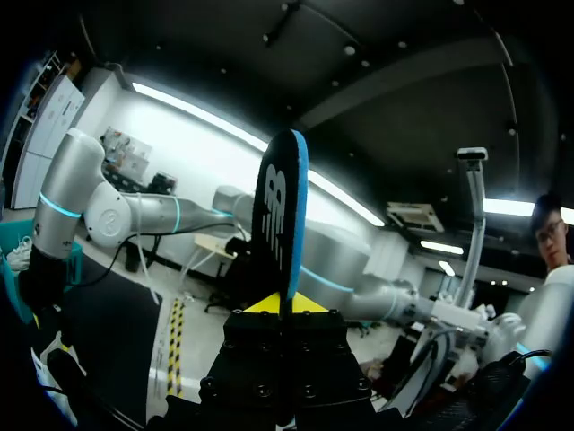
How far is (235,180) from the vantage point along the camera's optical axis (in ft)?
9.684

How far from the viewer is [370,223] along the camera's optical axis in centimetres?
432.2

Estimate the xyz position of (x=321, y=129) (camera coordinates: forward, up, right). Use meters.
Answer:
(3.033, 1.607, 0.580)

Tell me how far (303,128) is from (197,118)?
1.778m

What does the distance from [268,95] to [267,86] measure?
20.2cm

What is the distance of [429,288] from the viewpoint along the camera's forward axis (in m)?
5.113

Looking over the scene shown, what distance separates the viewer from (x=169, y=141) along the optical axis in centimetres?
239.6

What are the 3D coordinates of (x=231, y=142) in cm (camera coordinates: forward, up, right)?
(286.6, 130.9, -94.5)

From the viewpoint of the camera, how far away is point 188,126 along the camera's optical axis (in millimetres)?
2512

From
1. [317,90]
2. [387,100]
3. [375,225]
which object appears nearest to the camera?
[387,100]

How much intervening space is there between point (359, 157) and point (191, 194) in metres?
3.020

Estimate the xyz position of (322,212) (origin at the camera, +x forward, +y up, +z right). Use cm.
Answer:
(373.4, 17.1, 67.3)

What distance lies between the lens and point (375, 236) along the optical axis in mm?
4401

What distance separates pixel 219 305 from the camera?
7.333 ft

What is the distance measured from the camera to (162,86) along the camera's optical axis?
188.0 centimetres

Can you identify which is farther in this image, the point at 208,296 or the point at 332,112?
the point at 208,296

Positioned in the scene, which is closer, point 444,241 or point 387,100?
point 387,100

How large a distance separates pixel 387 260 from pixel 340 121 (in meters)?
3.217

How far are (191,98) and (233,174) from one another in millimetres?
1468

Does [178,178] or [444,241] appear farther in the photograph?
[444,241]

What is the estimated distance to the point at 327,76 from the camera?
6.017ft

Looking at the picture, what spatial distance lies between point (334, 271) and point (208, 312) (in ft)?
7.560

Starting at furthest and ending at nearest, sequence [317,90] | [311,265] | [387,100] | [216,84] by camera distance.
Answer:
[216,84] > [317,90] > [387,100] > [311,265]
